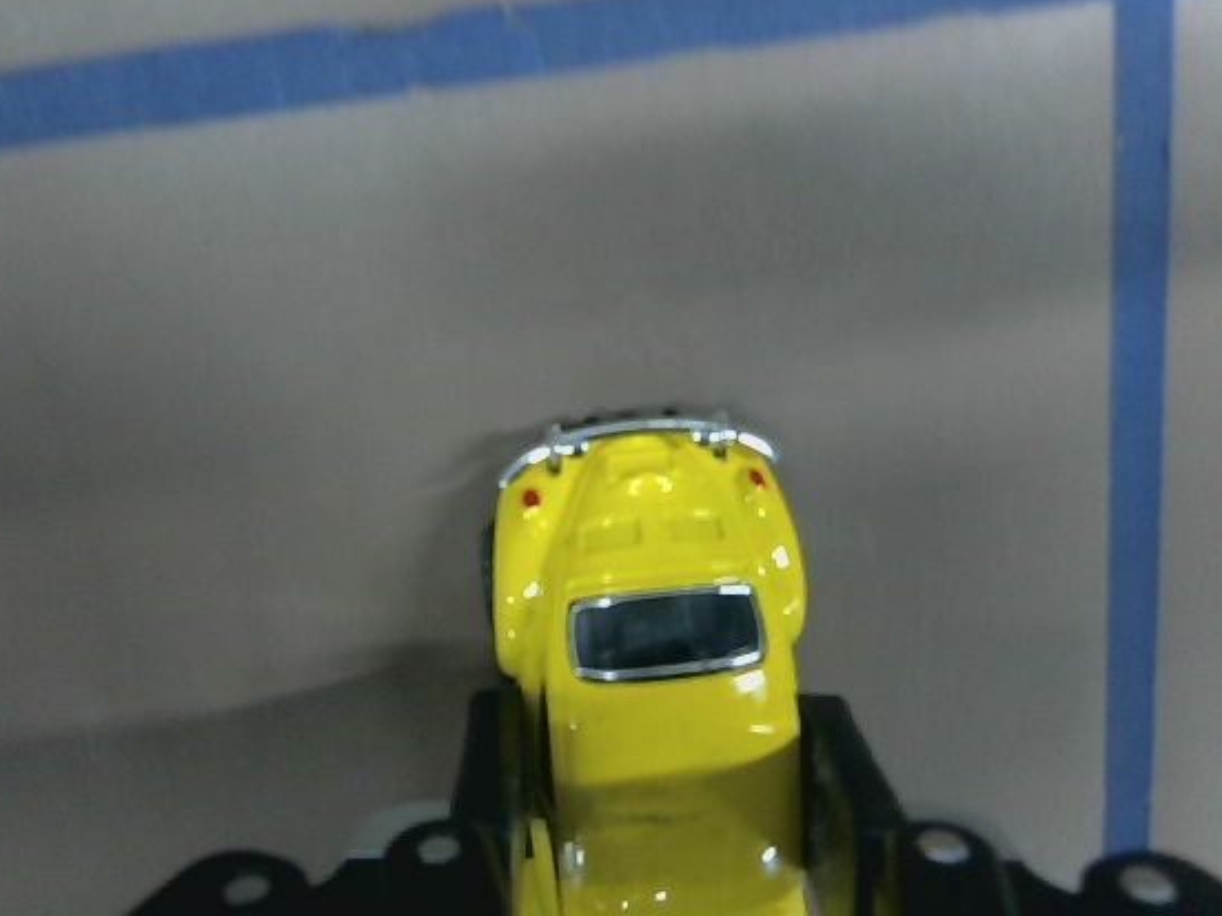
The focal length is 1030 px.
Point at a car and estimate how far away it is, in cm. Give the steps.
Pixel: (646, 577)
Edge pixels: (500, 665), (795, 662)
Span in the image = √((795 − 500)² + (665 − 662)²) = 295 px
Real span ≈ 4.1 cm
Distance from the camera = focal length × real span ÷ span in the image = 1030 × 4.1 ÷ 295 = 14.3 cm
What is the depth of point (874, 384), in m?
0.17
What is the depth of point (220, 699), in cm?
16.6
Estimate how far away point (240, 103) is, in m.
0.14
